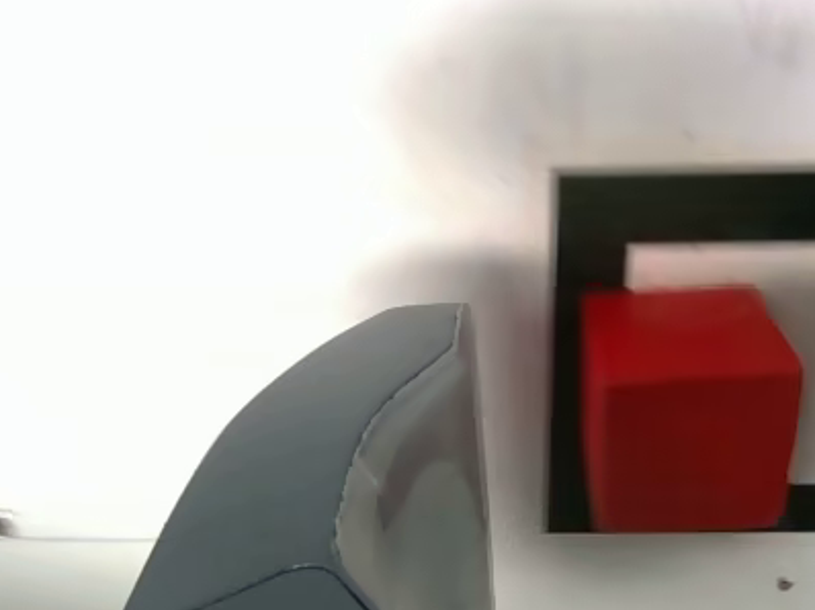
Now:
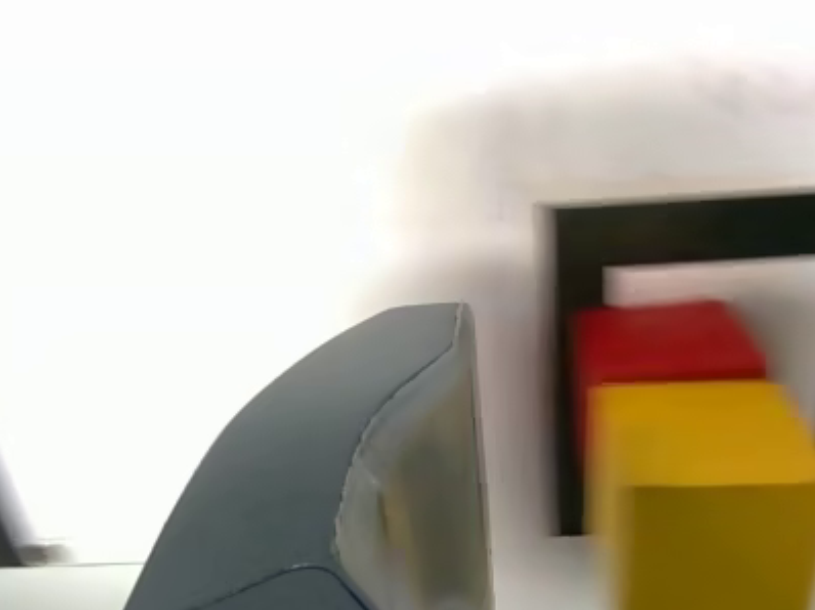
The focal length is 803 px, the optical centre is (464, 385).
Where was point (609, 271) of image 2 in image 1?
[631, 249]
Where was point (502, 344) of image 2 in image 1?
[502, 325]
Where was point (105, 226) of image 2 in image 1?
[49, 171]
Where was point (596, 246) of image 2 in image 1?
[618, 221]
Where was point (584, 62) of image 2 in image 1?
[616, 0]
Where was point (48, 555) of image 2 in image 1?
out of view
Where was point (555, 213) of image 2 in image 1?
[570, 182]
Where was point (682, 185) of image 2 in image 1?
[721, 153]
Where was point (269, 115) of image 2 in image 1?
[239, 48]
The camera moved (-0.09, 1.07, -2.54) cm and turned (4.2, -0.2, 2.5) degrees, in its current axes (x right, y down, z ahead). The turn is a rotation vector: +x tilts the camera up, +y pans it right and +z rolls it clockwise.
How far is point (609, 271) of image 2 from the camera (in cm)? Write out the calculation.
Match in image 1: (631, 249)
Lens distortion: small
Corrected for the turn = (631, 249) rotated by (-4.2, 0.2, -2.5) degrees = (627, 302)
Shift in y = 302 - 271 = 31 px
Pixels from centre = 302 - 385 = -83 px
Depth = (focal length × move down - pixels from centre × move ahead) / shift = (803 × 1.07 - (-83) × (-2.54)) / 31 = (859.21 - 210.82) / 31 = 648.39 / 31 = 20.9 cm
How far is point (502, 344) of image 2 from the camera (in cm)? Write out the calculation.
Match in image 1: (502, 325)
Lens distortion: small
Corrected for the turn = (502, 325) rotated by (-4.2, 0.2, -2.5) degrees = (503, 382)
Shift in y = 382 - 344 = 38 px
Pixels from centre = 382 - 385 = -3 px
Depth = (focal length × move down - pixels from centre × move ahead) / shift = (803 × 1.07 - (-3) × (-2.54)) / 38 = (859.21 - 7.62) / 38 = 851.59 / 38 = 22.4 cm
